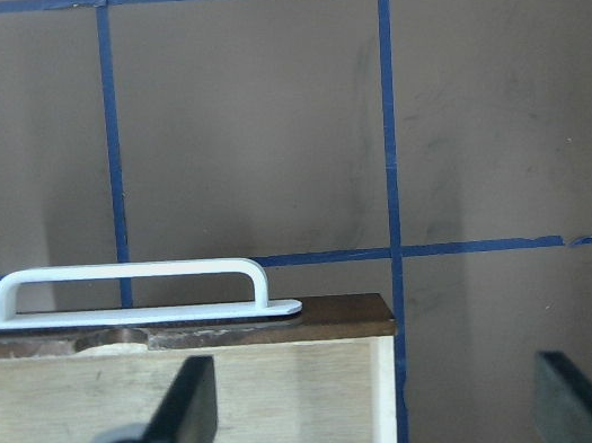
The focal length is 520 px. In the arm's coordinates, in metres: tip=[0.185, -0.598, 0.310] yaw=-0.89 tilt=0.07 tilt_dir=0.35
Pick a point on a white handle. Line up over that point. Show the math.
White handle: pixel (5, 295)
Where the gripper would land: (338, 228)
Error right in the picture ~ -0.209 m
Error up in the picture ~ -0.017 m
Picture right, in the arm's axes = (cos(yaw), sin(yaw)) = (cos(-0.89), sin(-0.89)) = (0.629, -0.777)
Picture up, in the arm's axes = (-sin(yaw), cos(yaw)) = (0.777, 0.629)
Move = error right * picture right + error up * picture up = -0.209 * (0.629, -0.777) + (-0.017) * (0.777, 0.629) = (-0.145, 0.152) m
Goal = tip + move = (0.185, -0.598) + (-0.145, 0.152) = (0.040, -0.446) m
Distance to move = sqrt((-0.145)**2 + 0.152**2) = 0.210 m
Lined up before the move (within 0.02 m)? 0.210 >= 0.02, so no
